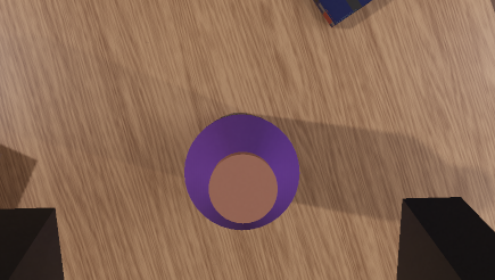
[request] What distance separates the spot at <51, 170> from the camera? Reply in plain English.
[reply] 422 millimeters.
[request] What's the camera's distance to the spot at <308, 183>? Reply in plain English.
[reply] Maybe 428 millimeters.
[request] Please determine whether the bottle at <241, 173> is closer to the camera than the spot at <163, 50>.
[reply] Yep.
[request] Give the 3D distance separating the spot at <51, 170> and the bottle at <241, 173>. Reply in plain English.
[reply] ~244 millimeters
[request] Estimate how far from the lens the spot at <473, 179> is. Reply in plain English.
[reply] It's roughly 430 millimeters from the lens.
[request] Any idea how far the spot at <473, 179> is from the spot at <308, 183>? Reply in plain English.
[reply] 129 millimeters
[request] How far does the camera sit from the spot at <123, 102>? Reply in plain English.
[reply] Its depth is about 420 millimeters.
